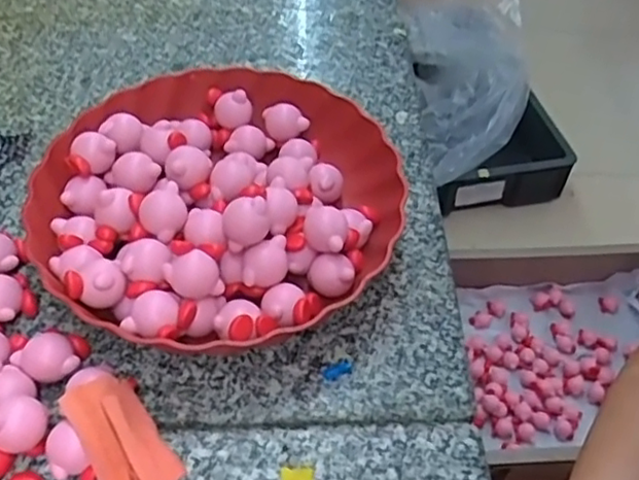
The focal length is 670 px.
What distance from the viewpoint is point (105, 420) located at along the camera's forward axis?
0.36 metres

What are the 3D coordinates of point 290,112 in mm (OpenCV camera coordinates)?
(-23, -100, 522)

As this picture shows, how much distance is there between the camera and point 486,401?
1.17 m

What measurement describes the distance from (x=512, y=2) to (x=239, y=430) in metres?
1.72

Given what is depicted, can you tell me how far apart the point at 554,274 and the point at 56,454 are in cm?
115.6

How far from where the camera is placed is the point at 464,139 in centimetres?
153.1

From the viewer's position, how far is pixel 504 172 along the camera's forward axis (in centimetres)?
144.7

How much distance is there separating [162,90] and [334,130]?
14.0 centimetres

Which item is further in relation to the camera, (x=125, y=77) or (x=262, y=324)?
(x=125, y=77)

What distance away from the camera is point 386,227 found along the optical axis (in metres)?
0.45

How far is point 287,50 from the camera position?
2.099ft

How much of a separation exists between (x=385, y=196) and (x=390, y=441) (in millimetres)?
173

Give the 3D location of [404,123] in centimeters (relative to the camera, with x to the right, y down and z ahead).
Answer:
(7.4, -10.1, 57.4)

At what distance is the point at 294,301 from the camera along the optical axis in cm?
41.2

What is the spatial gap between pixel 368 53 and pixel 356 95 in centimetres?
7.0

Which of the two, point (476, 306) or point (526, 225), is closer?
point (476, 306)

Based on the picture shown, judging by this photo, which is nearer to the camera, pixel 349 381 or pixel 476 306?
pixel 349 381

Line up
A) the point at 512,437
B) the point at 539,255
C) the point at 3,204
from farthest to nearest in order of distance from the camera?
1. the point at 539,255
2. the point at 512,437
3. the point at 3,204

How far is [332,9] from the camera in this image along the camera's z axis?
0.69 metres

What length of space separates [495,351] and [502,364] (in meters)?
0.03

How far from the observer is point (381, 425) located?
0.39 metres

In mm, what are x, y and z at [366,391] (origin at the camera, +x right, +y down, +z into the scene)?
(29, 93, 407)

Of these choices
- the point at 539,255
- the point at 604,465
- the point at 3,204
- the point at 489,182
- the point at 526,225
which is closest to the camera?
the point at 604,465
